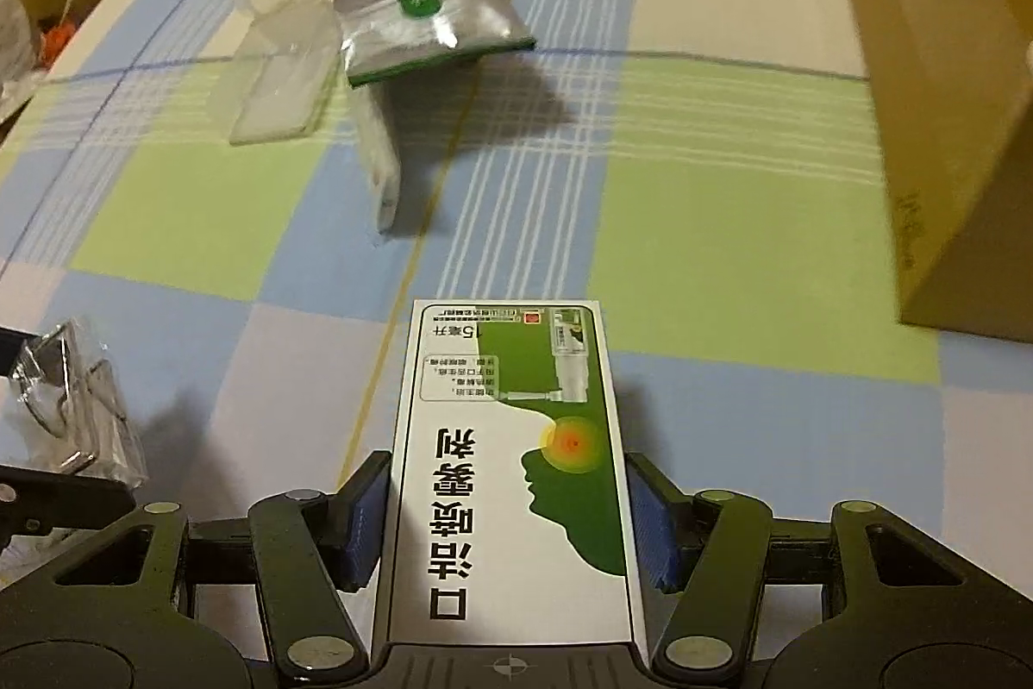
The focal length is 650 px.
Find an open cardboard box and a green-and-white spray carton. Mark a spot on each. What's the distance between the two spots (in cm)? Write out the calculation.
Open cardboard box: pixel (984, 146), depth ≈ 14.9 cm
Green-and-white spray carton: pixel (510, 405), depth ≈ 14.7 cm
Gap in the image plane ≈ 15.7 cm
Depth gap = 14.9 - 14.7 = 0.2 cm
Total distance = √(gap in the image plane² + depth gap²) = √(15.7² + 0.2²) = 15.7 cm
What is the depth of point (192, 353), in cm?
26.8
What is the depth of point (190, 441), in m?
0.246
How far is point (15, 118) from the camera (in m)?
0.821
